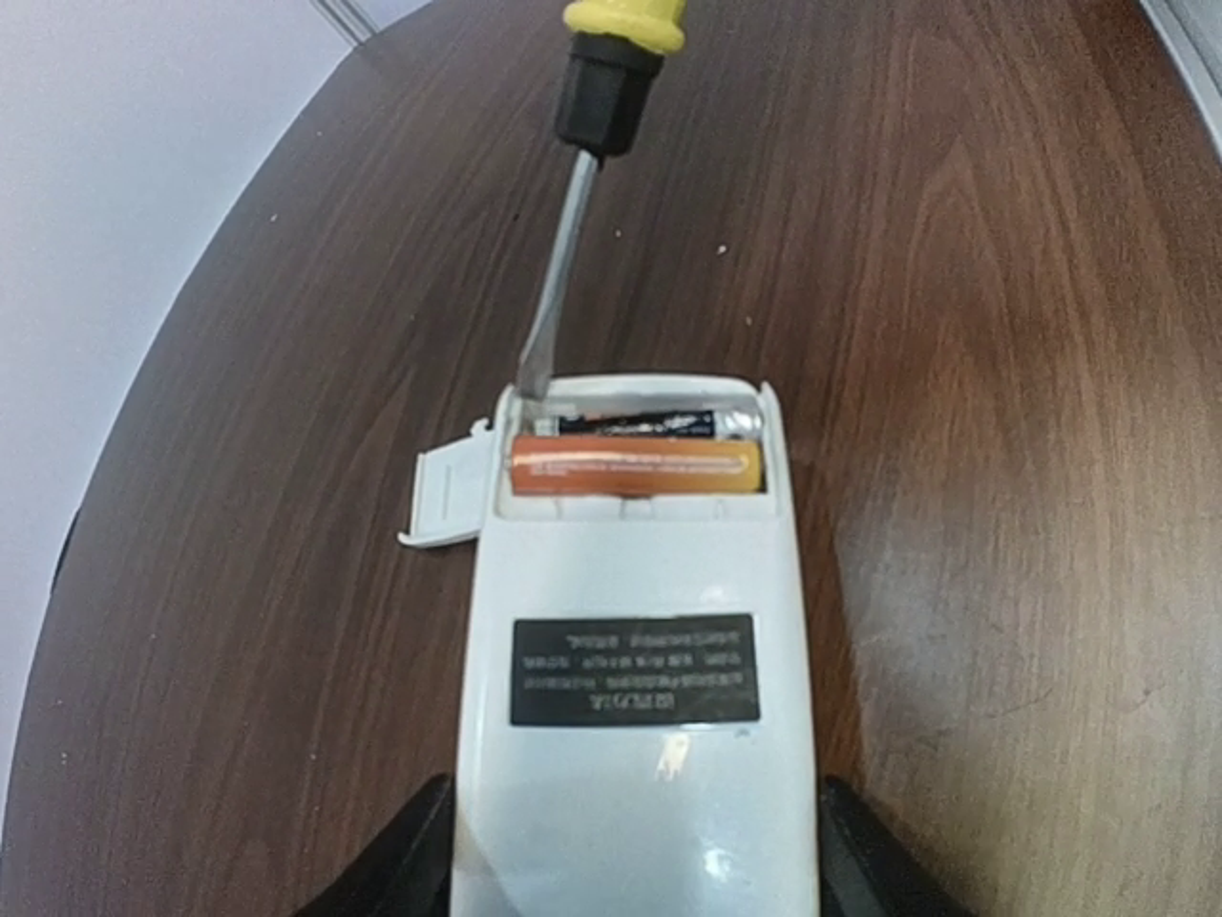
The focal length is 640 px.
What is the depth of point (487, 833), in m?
0.080
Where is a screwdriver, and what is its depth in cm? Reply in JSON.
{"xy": [621, 37], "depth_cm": 7.9}
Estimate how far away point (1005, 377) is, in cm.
12.8
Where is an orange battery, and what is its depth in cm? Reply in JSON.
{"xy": [625, 467], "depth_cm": 10.8}
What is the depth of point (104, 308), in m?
0.439
